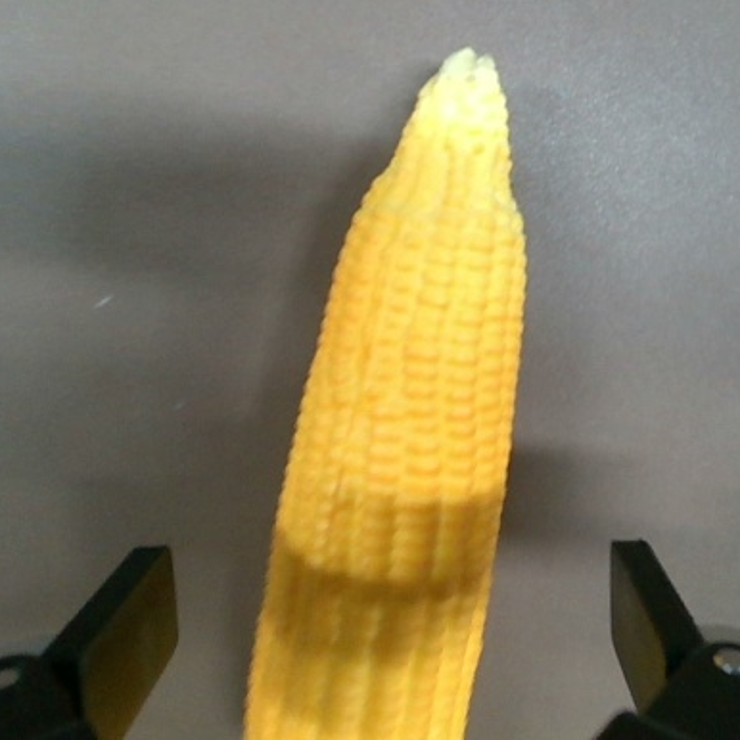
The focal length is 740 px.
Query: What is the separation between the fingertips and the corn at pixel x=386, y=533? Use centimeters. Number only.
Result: 2.9
